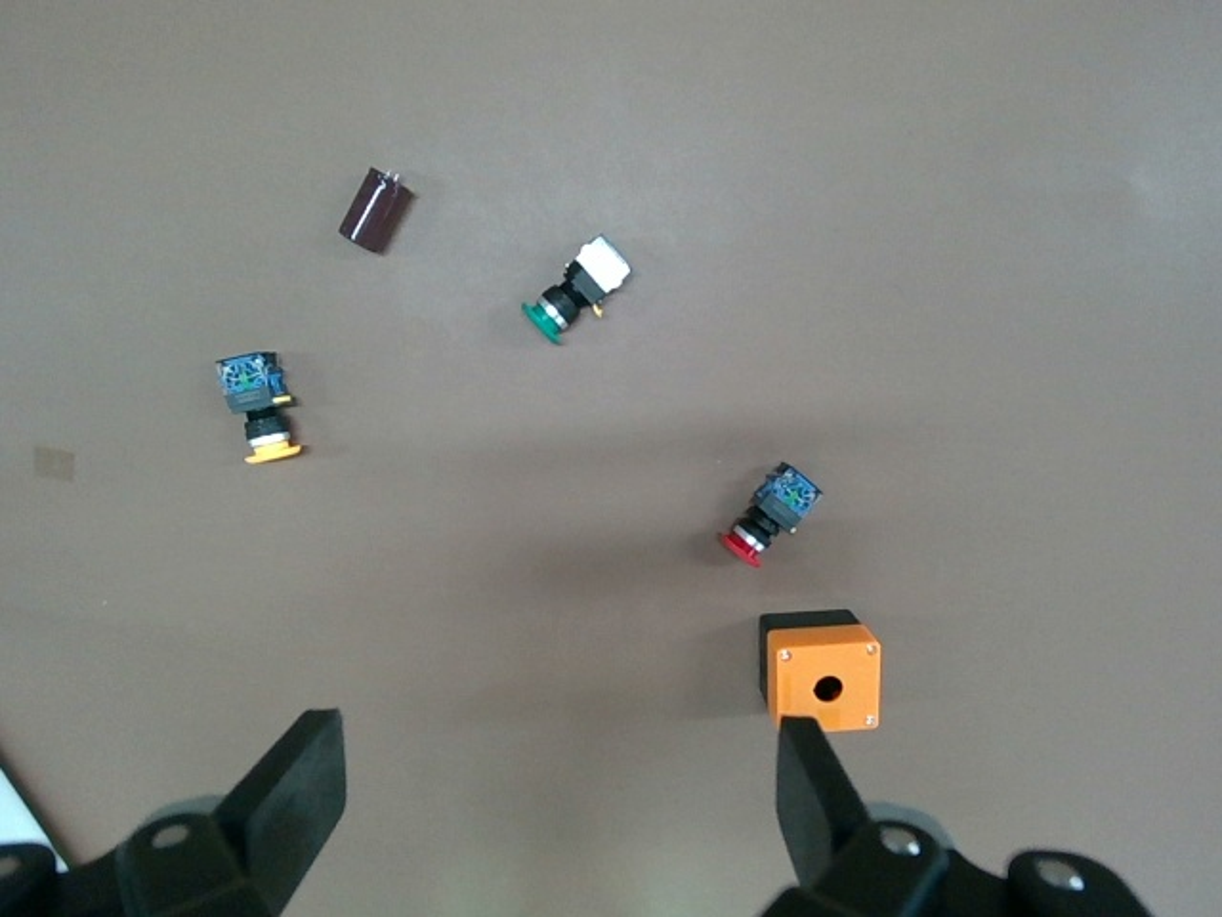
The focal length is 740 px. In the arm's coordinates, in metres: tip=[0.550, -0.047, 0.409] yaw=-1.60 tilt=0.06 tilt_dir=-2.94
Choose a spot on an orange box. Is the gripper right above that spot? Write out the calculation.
Orange box: at (821, 658)
Where the gripper would land: (589, 449)
Error right in the image ≈ 0.167 m
Error up in the image ≈ -0.149 m
Image right, in the arm's axes = (cos(yaw), sin(yaw)) = (cos(-1.60), sin(-1.60)) = (-0.029, -1.000)
Image up, in the arm's axes = (-sin(yaw), cos(yaw)) = (1.000, -0.029)
Move = error right × image right + error up × image up = 0.167 × (-0.029, -1.000) + (-0.149) × (1.000, -0.029) = (-0.154, -0.163) m
Target = tip + move = (0.550, -0.047) + (-0.154, -0.163) = (0.396, -0.210) m
Distance to move = √((-0.154)² + (-0.163)²) = 0.224 m
Lined up (within 0.02 m)? 0.224 ≥ 0.02, so no
